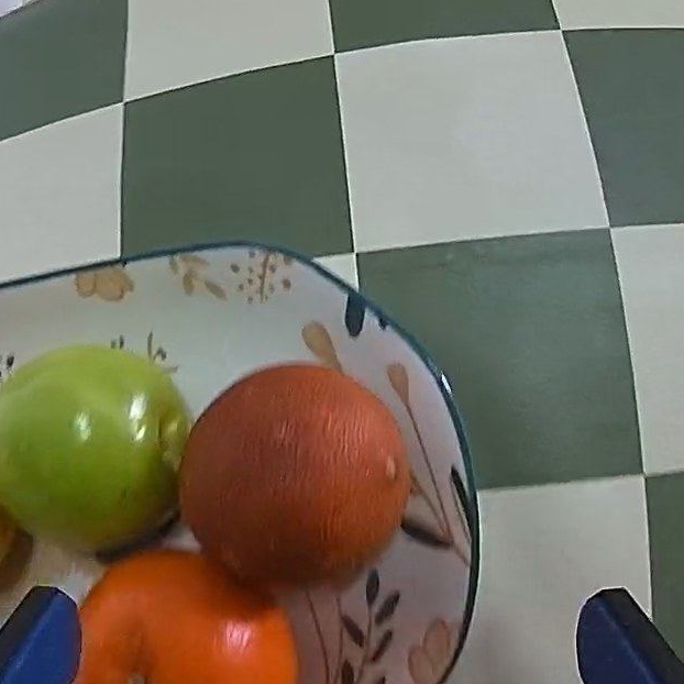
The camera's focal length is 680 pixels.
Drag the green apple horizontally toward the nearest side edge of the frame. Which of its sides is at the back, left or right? right
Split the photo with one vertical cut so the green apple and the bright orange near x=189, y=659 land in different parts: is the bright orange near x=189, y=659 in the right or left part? right
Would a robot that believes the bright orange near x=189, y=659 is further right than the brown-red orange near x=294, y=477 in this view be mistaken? yes
